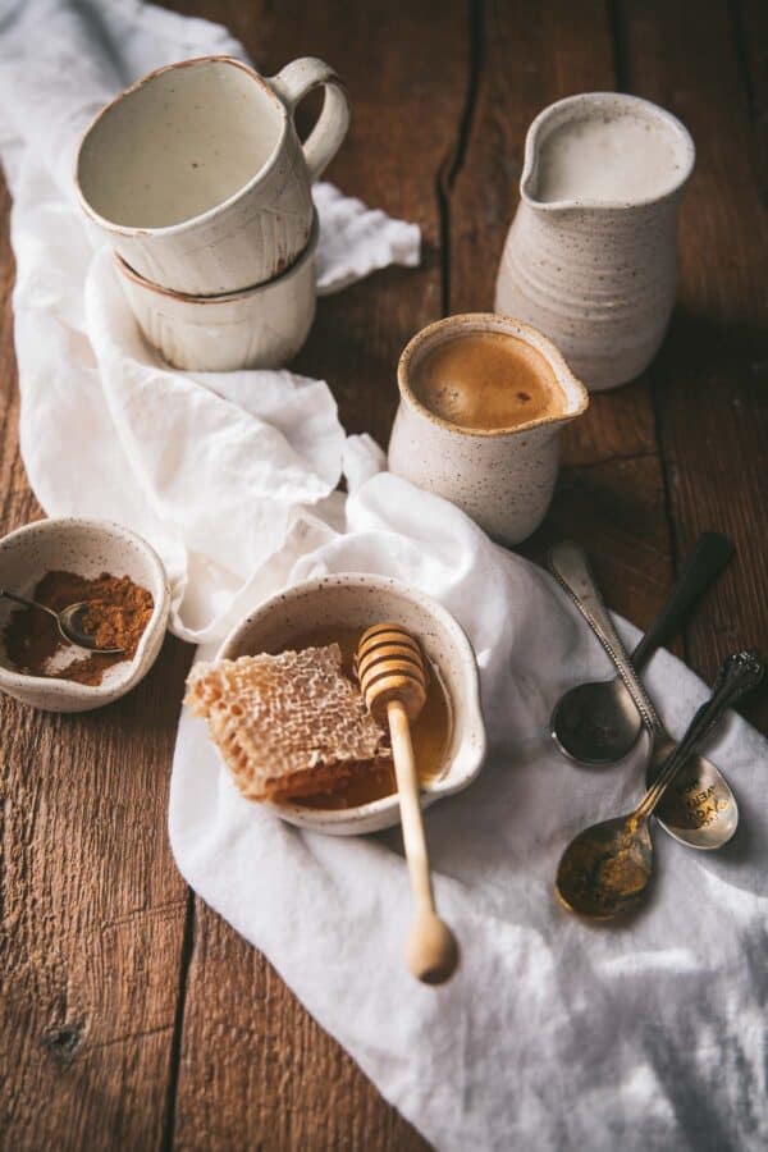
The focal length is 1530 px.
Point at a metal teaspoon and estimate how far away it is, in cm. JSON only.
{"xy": [700, 780], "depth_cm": 59.6}
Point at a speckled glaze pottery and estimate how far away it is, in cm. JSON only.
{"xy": [595, 254], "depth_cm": 63.7}
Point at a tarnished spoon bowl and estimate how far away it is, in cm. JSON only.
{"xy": [606, 868], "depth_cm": 58.0}
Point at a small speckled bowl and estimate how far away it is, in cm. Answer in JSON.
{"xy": [364, 613], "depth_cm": 60.1}
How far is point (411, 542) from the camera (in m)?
0.629
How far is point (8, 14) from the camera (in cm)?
79.8
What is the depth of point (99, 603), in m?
0.631
